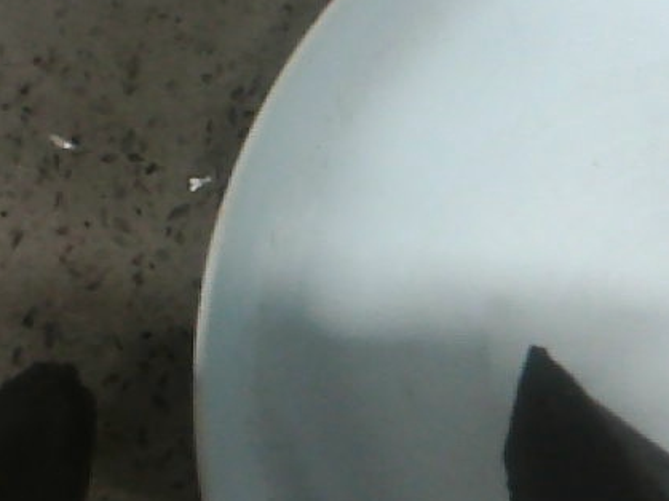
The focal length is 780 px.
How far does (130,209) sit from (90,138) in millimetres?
14

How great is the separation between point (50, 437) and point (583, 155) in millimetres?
105

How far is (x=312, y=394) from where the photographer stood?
0.13 meters

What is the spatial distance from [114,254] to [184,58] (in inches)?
1.48

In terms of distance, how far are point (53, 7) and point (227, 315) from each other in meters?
0.06

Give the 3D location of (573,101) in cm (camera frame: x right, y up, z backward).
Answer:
(4.4, 2.8, -14.8)

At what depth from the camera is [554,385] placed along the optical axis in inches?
4.25

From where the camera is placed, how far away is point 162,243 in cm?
13.8

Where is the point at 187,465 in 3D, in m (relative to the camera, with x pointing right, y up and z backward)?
(-0.026, -0.037, -0.136)

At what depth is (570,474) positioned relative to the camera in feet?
0.32

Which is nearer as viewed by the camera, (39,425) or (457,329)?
(39,425)

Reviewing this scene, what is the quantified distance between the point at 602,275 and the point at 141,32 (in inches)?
3.77

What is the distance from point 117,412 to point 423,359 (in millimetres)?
55

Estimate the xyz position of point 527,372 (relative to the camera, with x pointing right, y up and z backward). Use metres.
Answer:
(0.029, -0.018, -0.118)

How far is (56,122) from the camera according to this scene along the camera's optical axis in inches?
5.37

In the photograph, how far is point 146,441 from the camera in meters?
0.14

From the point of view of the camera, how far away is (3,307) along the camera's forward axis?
0.436 ft

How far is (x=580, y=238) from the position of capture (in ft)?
0.49

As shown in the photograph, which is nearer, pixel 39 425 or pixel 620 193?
pixel 39 425

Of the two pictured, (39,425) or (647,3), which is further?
(647,3)

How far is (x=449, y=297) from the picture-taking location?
144 mm
